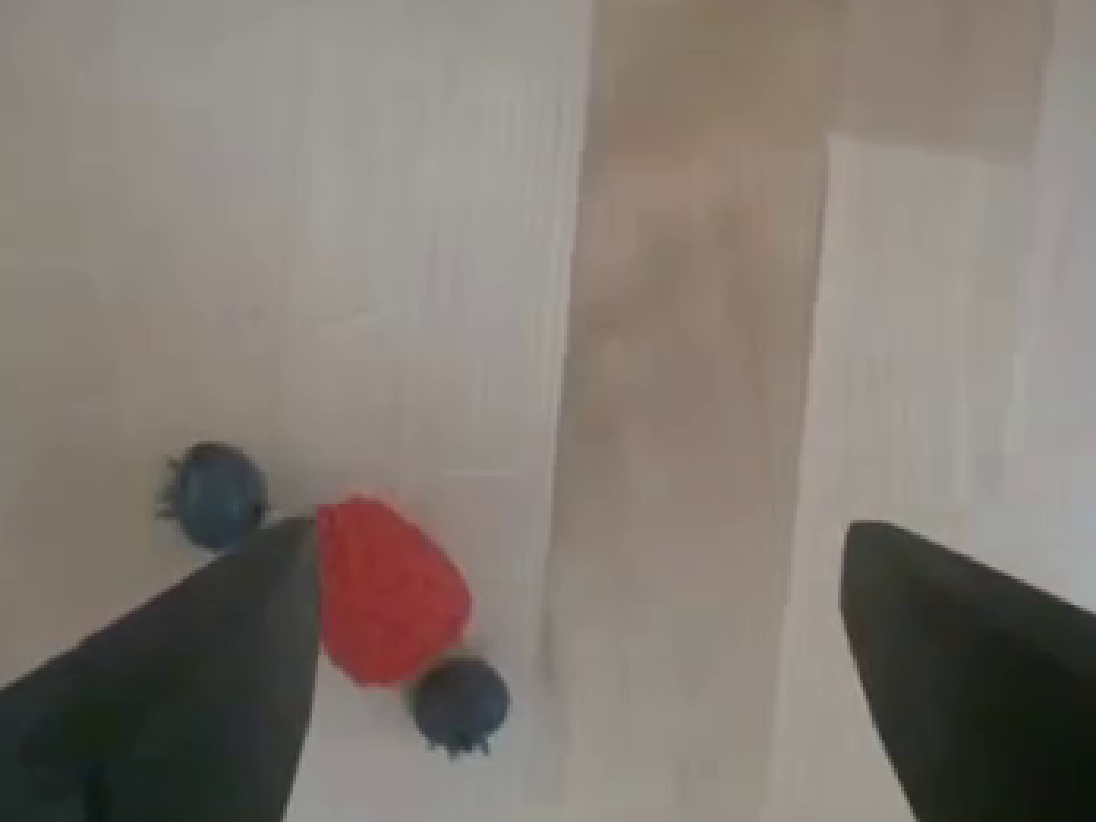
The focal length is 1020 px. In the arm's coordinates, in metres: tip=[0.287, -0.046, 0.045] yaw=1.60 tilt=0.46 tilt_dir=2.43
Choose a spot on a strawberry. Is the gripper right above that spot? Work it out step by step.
Strawberry: at (392, 596)
Spot straight below the gripper: (437, 532)
Offset right in the picture ≈ -0.008 m
Offset up in the picture ≈ -0.009 m
Picture right, in the arm's axes = (cos(yaw), sin(yaw)) = (cos(1.60), sin(1.60)) = (-0.029, 1.000)
Picture up, in the arm's axes = (-sin(yaw), cos(yaw)) = (-1.000, -0.029)
Move = offset right × picture right + offset up × picture up = -0.008 × (-0.029, 1.000) + (-0.009) × (-1.000, -0.029) = (0.009, -0.008) m
Target = tip + move = (0.287, -0.046) + (0.009, -0.008) = (0.296, -0.054) m
Distance to move = √(0.009² + (-0.008)²) = 0.012 m
Lined up (within 0.02 m)? 0.012 < 0.02, so yes
